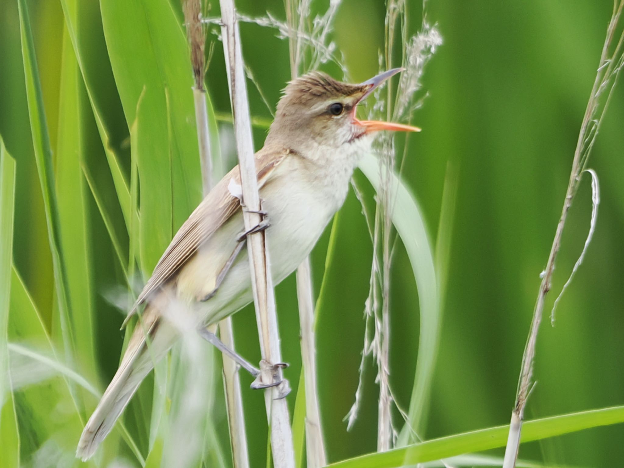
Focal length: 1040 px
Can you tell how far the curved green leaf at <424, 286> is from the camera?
Looks like 39.6 cm.
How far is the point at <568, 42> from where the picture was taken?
Somewhere near 51.4 cm.
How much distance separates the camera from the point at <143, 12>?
Close to 42.0 cm.
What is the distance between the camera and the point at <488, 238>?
Approximately 53.6 cm.
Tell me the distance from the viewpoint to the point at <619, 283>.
Roughly 53.3 cm.
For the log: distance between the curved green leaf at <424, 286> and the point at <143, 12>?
The distance is about 15.7 cm.
